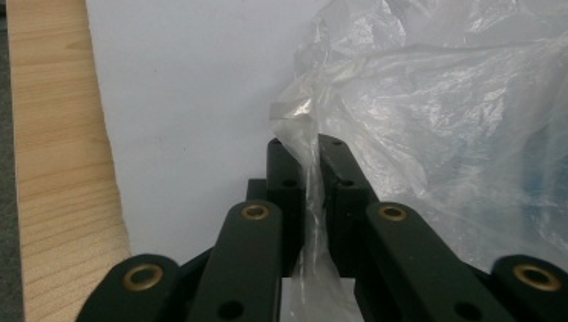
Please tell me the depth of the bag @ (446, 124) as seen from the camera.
About 16.1 centimetres.
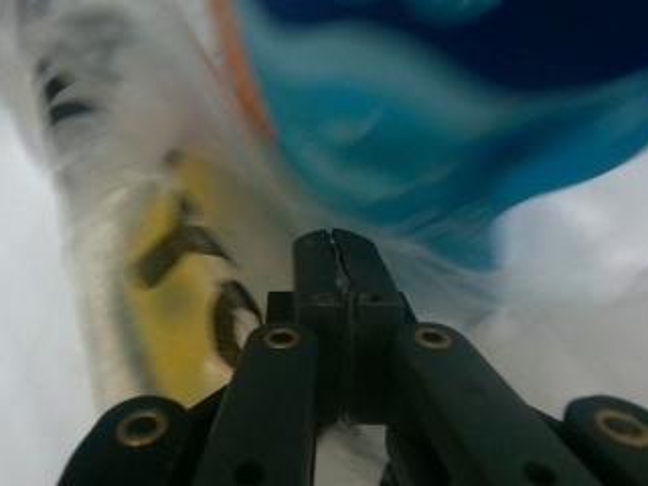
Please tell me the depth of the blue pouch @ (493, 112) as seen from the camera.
About 7.4 centimetres.
